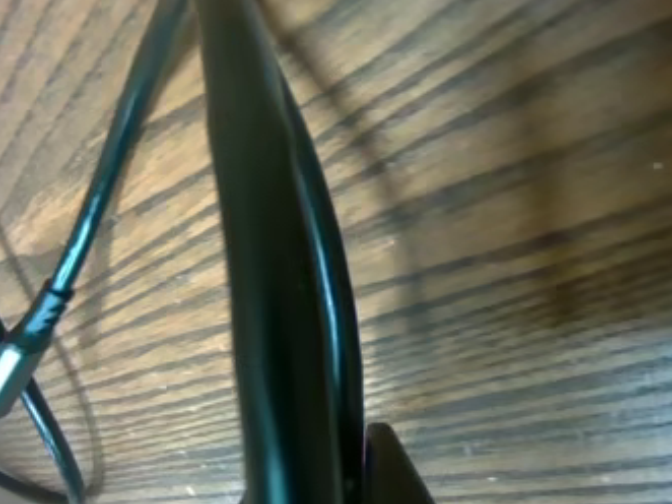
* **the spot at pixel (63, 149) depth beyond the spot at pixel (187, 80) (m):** 0.028
